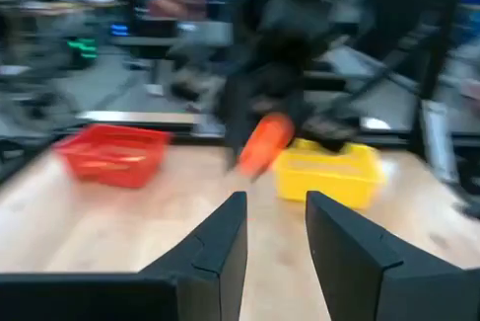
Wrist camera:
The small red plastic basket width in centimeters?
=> 16.7 cm
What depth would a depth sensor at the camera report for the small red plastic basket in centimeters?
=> 48.8 cm
